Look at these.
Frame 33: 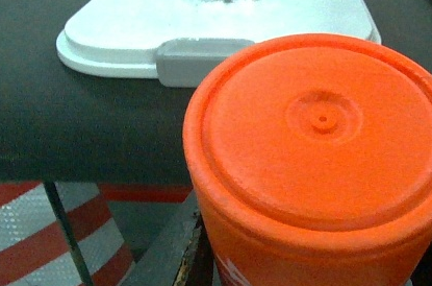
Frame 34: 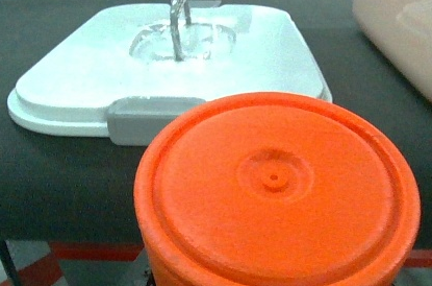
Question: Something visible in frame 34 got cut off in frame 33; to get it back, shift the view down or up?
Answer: up

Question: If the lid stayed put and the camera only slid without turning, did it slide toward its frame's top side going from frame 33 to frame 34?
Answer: yes

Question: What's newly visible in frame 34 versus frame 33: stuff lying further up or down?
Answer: up

